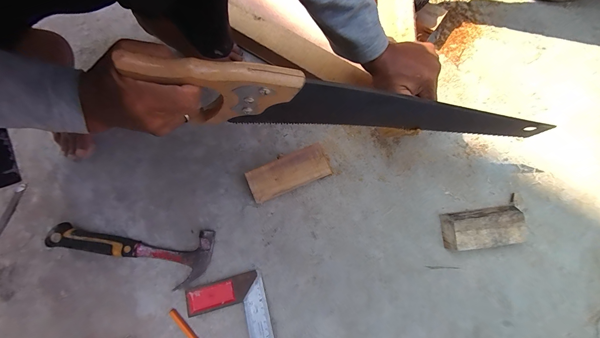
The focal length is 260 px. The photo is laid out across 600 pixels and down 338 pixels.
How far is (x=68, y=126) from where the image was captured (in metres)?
0.259

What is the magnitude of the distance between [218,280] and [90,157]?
0.338 m

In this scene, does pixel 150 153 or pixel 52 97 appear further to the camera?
pixel 150 153

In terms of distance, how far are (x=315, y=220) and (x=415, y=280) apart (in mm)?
189

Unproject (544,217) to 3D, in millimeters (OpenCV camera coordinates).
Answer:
(417, 83, 439)

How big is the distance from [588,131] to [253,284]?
65.0 cm

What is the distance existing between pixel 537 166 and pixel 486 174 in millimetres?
90

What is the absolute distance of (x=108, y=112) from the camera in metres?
0.250

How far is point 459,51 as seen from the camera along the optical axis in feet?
1.718

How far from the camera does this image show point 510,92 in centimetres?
49.1

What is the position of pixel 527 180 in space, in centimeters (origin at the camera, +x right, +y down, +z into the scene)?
(39.9, 2.0, 45.2)

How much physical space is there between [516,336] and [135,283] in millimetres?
621

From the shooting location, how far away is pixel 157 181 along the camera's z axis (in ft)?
1.572

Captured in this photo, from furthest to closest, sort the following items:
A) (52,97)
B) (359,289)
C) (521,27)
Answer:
(521,27) > (359,289) > (52,97)

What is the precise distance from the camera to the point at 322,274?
0.427 metres

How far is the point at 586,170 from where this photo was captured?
44.5 cm

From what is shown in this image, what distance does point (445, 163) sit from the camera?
46.6 cm

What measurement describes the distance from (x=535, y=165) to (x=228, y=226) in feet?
1.810

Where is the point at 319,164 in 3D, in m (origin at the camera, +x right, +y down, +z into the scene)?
(0.033, -0.008, 0.431)

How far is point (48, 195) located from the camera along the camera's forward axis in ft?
1.607

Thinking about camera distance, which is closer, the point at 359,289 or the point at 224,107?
the point at 224,107

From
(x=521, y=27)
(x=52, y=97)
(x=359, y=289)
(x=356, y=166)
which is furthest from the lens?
(x=521, y=27)

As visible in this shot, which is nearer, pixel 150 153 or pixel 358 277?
pixel 358 277
